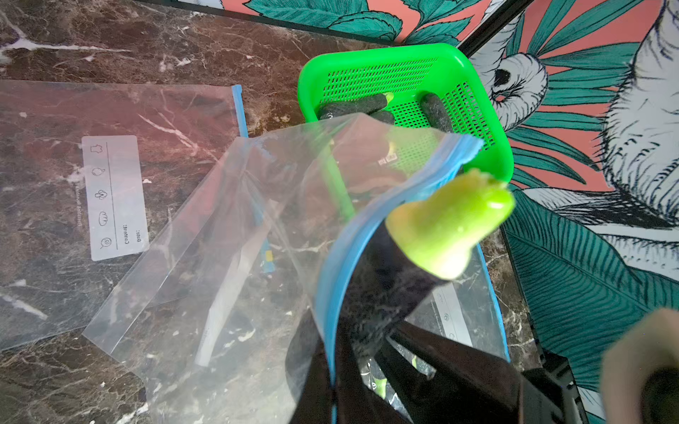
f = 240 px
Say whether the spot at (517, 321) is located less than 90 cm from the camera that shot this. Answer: yes
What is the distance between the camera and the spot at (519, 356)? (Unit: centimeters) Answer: Maybe 47.0 cm.
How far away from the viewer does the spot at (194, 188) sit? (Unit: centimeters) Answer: 31.5 cm, roughly.
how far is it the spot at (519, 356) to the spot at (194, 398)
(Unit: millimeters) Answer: That's roughly 568 mm.
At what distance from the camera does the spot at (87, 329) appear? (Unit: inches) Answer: Around 9.8 in.
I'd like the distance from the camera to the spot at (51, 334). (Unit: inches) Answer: 9.3 in from the camera.
